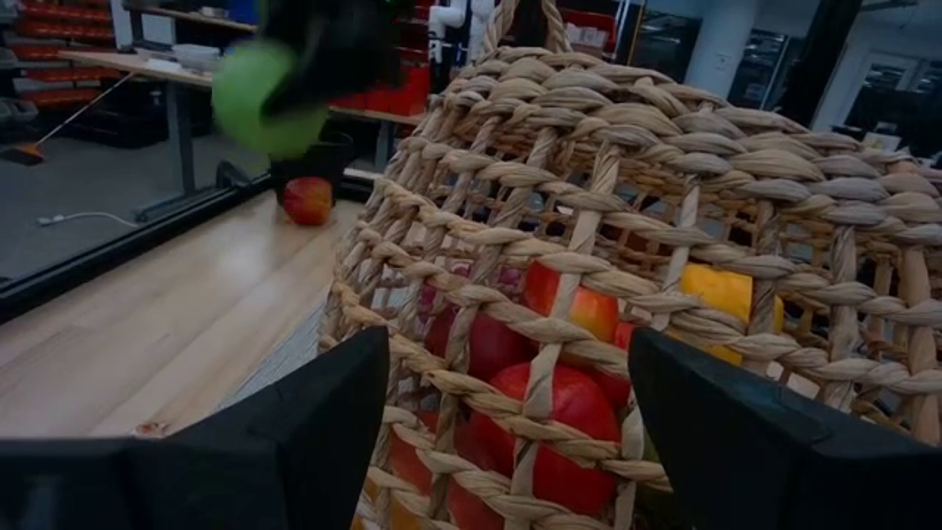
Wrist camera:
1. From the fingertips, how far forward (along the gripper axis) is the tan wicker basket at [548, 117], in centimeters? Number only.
7.0
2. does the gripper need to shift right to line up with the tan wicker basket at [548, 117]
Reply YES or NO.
YES
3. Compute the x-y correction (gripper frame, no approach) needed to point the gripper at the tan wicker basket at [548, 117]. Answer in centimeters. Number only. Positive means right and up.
(1.4, 4.9)
